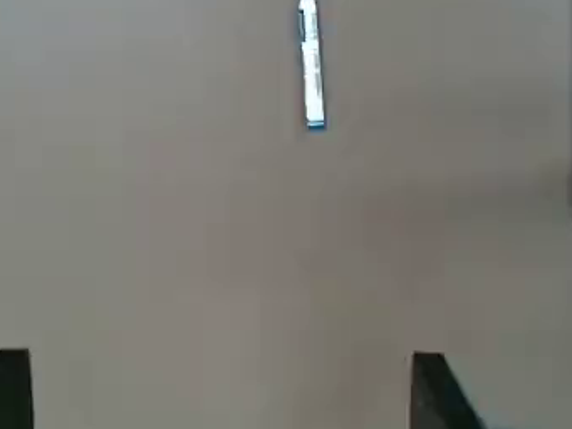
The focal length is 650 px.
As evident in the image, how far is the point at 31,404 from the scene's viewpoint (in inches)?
5.69

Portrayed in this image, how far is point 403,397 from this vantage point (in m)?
0.65

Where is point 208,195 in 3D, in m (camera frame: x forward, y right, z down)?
(0.609, -0.073, -0.019)

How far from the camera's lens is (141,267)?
628 millimetres

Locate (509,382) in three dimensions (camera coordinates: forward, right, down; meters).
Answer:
(0.648, 0.213, 0.160)

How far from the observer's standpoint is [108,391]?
2.170ft

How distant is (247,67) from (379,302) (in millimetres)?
253

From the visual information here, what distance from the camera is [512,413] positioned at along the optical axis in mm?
656

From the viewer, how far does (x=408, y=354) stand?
2.108ft

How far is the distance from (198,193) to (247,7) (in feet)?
0.58

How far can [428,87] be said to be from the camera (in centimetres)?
58.0

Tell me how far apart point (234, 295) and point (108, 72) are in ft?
0.79

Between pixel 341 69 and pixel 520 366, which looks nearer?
pixel 341 69

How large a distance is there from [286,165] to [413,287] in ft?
0.55

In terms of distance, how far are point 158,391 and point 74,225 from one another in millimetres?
185

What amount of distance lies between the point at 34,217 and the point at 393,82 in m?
0.36

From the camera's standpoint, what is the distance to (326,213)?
61.0 centimetres

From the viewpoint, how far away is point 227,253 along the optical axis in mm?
622

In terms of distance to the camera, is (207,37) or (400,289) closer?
(207,37)

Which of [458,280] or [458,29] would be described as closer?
[458,29]

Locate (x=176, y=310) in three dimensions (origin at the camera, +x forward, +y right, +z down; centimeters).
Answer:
(63.8, -10.6, 9.2)
